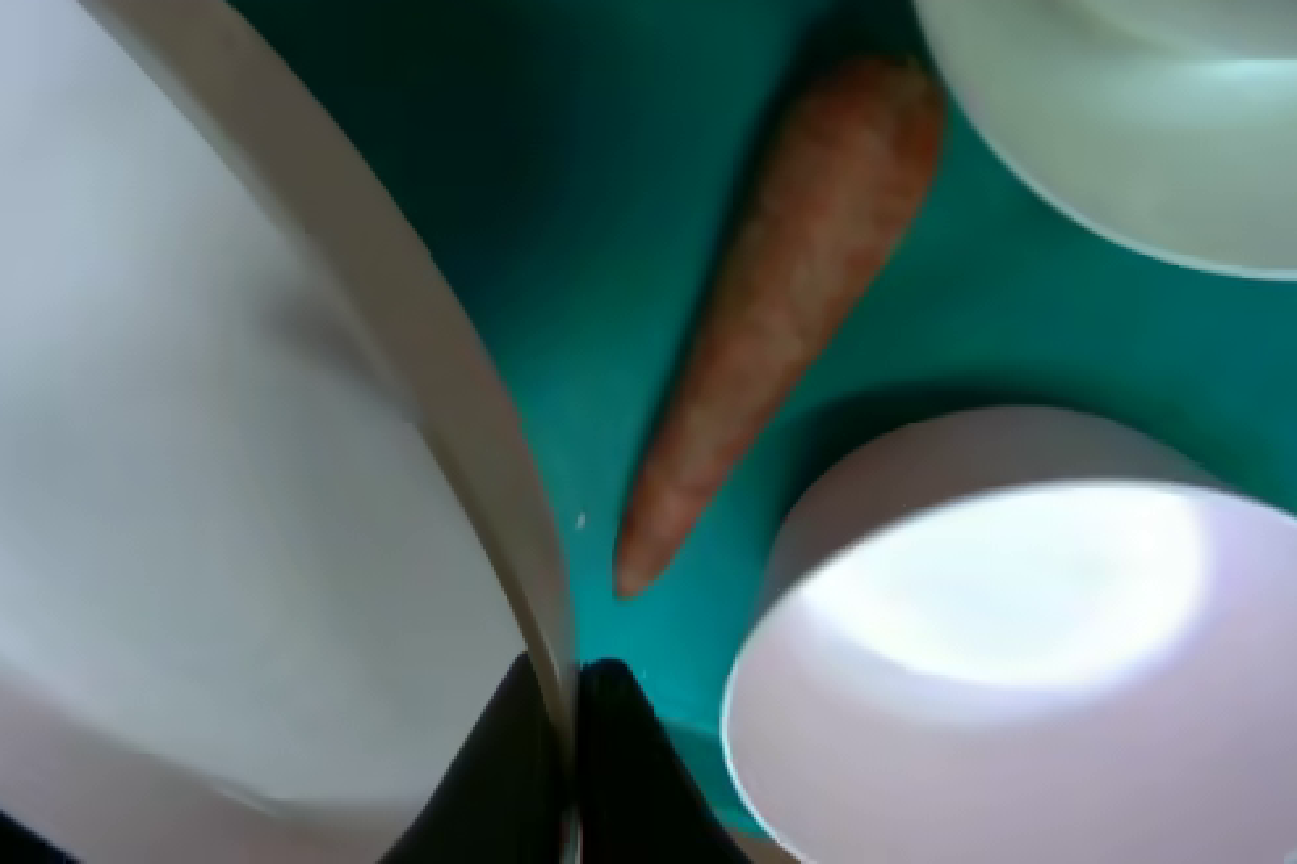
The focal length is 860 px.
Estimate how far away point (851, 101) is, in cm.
14.4
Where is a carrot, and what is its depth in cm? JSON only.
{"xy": [851, 156], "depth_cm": 14.4}
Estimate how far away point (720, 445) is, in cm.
17.8
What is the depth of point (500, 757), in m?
0.07
